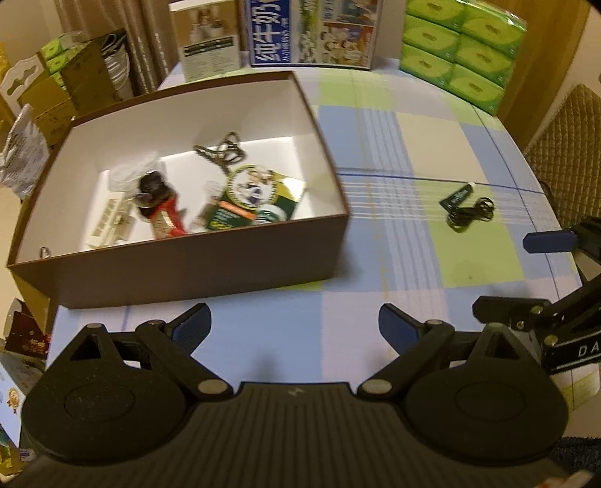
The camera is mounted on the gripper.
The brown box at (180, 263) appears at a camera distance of 8.6 inches.
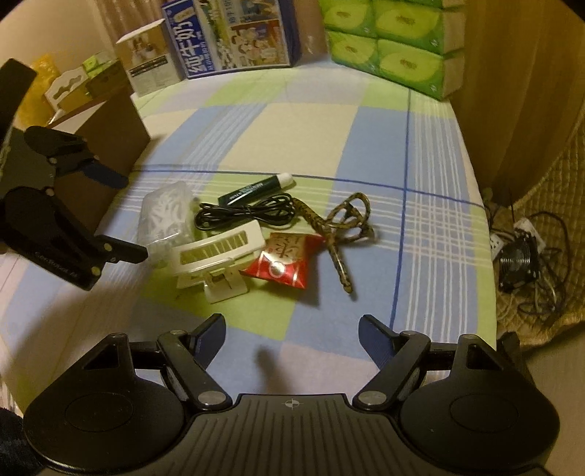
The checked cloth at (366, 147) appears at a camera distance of 12.3 inches.
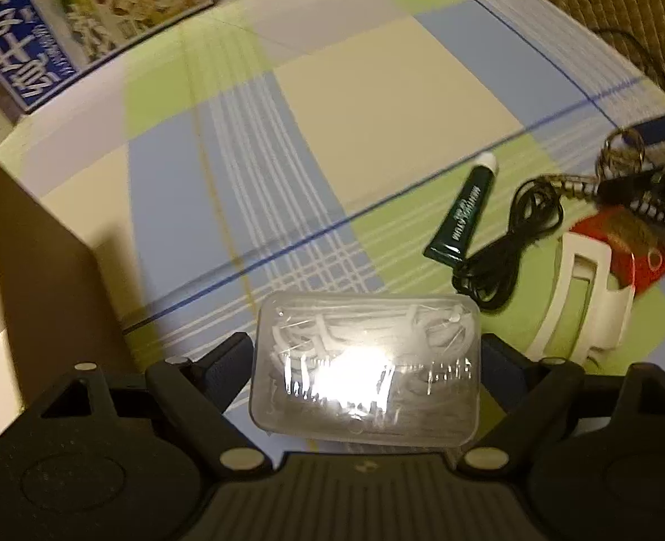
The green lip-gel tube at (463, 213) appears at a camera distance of 9.4 inches.
